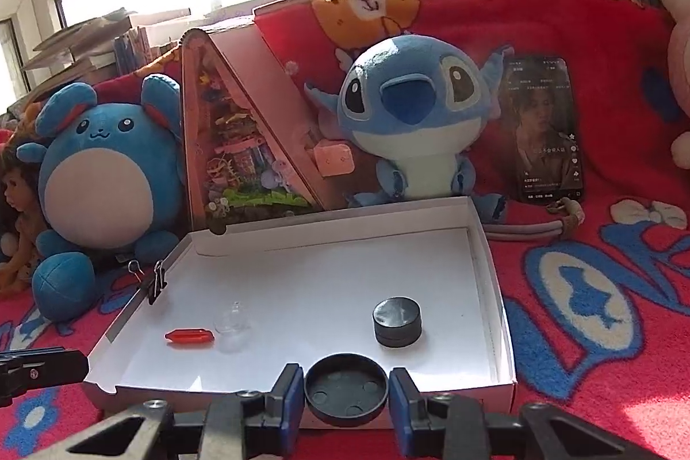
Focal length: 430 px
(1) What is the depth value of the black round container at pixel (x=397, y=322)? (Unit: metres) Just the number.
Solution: 0.287
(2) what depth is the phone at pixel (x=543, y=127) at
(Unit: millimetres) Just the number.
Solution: 409
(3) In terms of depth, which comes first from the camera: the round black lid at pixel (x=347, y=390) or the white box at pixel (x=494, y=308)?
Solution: round black lid
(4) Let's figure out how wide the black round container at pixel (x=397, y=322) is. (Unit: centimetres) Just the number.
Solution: 3.3
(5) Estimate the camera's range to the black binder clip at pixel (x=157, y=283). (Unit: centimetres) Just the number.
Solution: 38.2
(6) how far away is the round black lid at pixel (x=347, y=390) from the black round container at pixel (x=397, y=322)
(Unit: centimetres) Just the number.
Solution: 14.6
